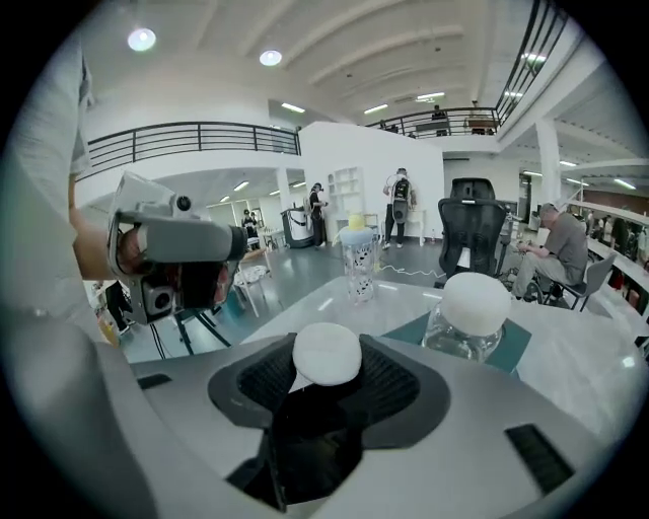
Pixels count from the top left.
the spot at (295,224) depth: 3.77 m
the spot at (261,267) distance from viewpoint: 1.68 m
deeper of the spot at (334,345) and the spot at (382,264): the spot at (382,264)
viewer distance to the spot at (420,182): 2.83 m
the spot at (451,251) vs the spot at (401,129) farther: the spot at (401,129)
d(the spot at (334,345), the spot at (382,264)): 2.60 m
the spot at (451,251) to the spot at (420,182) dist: 2.53 m
